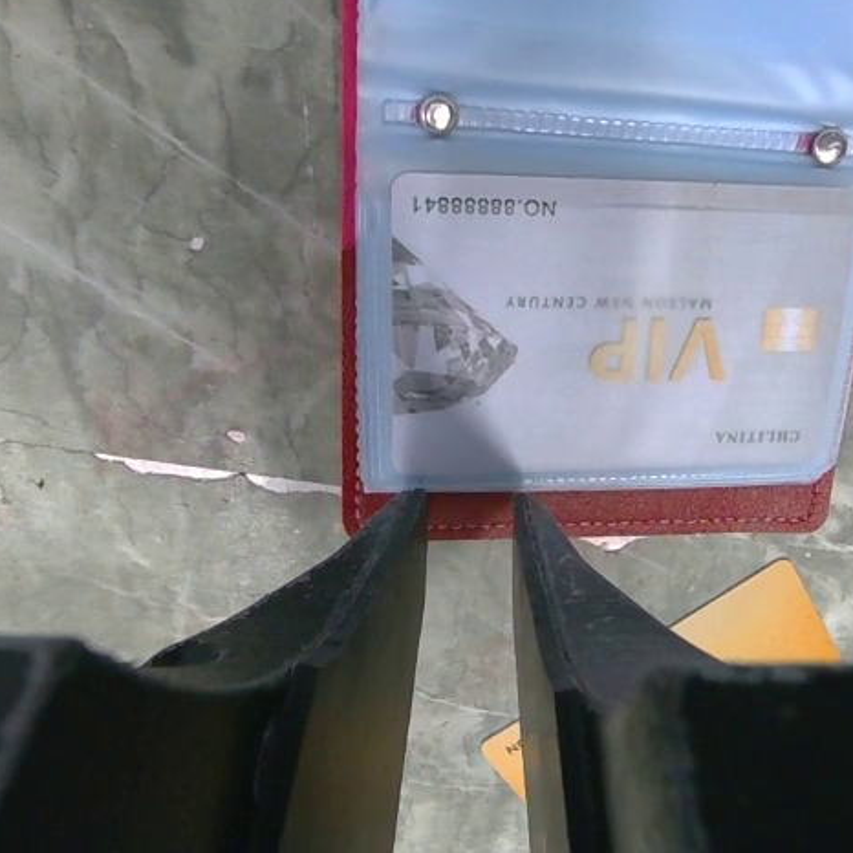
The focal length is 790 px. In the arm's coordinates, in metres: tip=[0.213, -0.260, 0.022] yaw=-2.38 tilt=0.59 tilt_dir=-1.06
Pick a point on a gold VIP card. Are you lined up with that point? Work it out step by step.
Gold VIP card: at (625, 313)
Where the gripper would land: (466, 503)
Offset right in the picture ≈ 0.029 m
Offset up in the picture ≈ 0.037 m
Picture right, in the arm's axes = (cos(yaw), sin(yaw)) = (cos(-2.38), sin(-2.38)) = (-0.724, -0.690)
Picture up, in the arm's axes = (-sin(yaw), cos(yaw)) = (0.690, -0.724)
Move = offset right × picture right + offset up × picture up = 0.029 × (-0.724, -0.690) + 0.037 × (0.690, -0.724) = (0.005, -0.047) m
New position = tip + move = (0.213, -0.260) + (0.005, -0.047) = (0.218, -0.307) m
Length of the move = √(0.005² + (-0.047)²) = 0.047 m
Lined up (within 0.02 m)? 0.047 ≥ 0.02, so no
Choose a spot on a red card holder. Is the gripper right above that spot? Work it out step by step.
Red card holder: at (716, 509)
Where the gripper would land: (466, 503)
Offset right in the picture ≈ 0.052 m
Offset up in the picture ≈ -0.006 m
Picture right, in the arm's axes = (cos(yaw), sin(yaw)) = (cos(-2.38), sin(-2.38)) = (-0.724, -0.690)
Picture up, in the arm's axes = (-sin(yaw), cos(yaw)) = (0.690, -0.724)
Move = offset right × picture right + offset up × picture up = 0.052 × (-0.724, -0.690) + (-0.006) × (0.690, -0.724) = (-0.042, -0.032) m
New position = tip + move = (0.213, -0.260) + (-0.042, -0.032) = (0.171, -0.292) m
Length of the move = √((-0.042)² + (-0.032)²) = 0.053 m
Lined up (within 0.02 m)? 0.053 ≥ 0.02, so no
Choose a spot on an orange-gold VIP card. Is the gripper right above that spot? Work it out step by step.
Orange-gold VIP card: at (758, 625)
Where the gripper would land: (466, 503)
Offset right in the picture ≈ 0.071 m
Offset up in the picture ≈ -0.041 m
Picture right, in the arm's axes = (cos(yaw), sin(yaw)) = (cos(-2.38), sin(-2.38)) = (-0.724, -0.690)
Picture up, in the arm's axes = (-sin(yaw), cos(yaw)) = (0.690, -0.724)
Move = offset right × picture right + offset up × picture up = 0.071 × (-0.724, -0.690) + (-0.041) × (0.690, -0.724) = (-0.080, -0.019) m
New position = tip + move = (0.213, -0.260) + (-0.080, -0.019) = (0.133, -0.279) m
Length of the move = √((-0.080)² + (-0.019)²) = 0.082 m
Lined up (within 0.02 m)? 0.082 ≥ 0.02, so no
